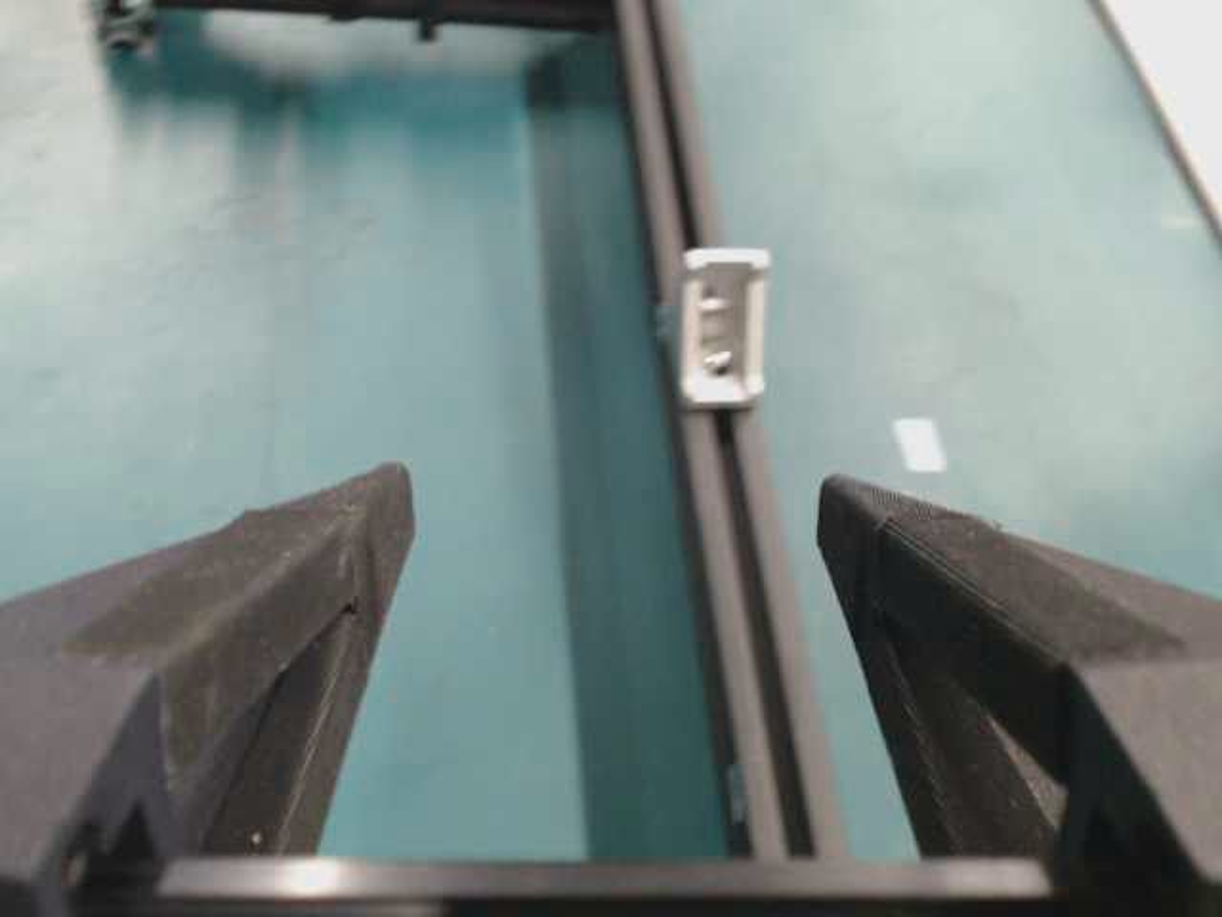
Question: Can the hand, opened 5 centimetres, get around the fitting? Write 1 for yes and 0 for no.
Answer: 1

Question: Range to the fitting? I need it in cm. Reply in plain English.
Answer: Along the camera's viewing axis, the fitting is 30.8 centimetres out.

Question: How far does the fitting extend at its longest? I need it in cm. Reply in plain English.
Answer: The physical length of the fitting comes to roughly 3.8 centimetres.

